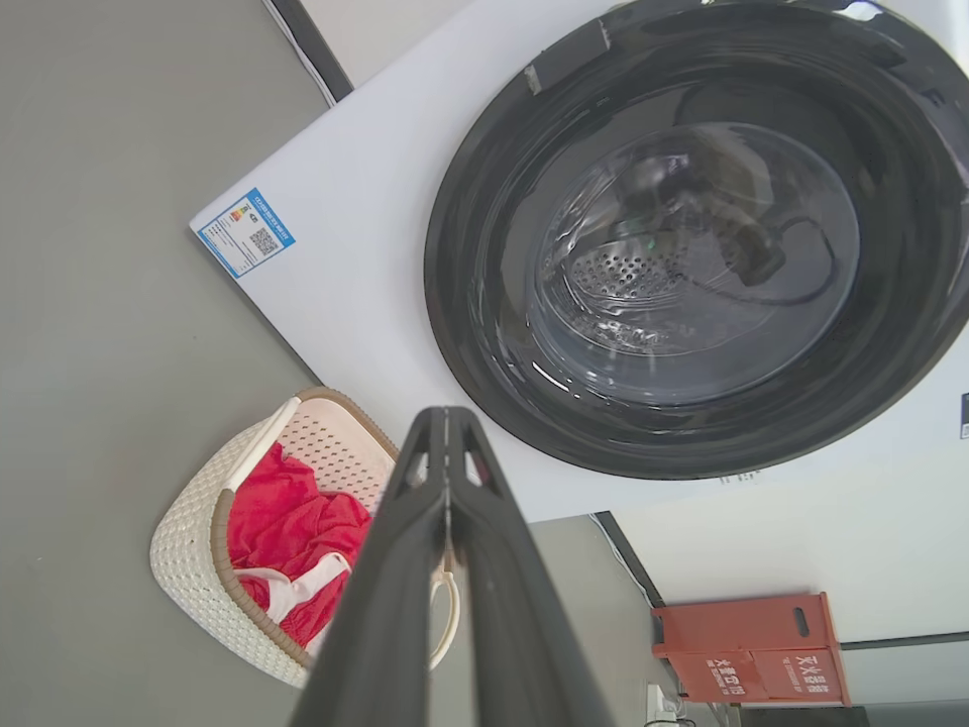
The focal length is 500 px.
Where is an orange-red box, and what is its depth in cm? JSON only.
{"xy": [747, 646], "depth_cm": 134.1}
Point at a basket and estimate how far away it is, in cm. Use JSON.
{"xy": [196, 546], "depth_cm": 41.3}
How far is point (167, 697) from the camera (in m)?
0.442
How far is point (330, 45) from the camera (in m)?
0.911
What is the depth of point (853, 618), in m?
1.409
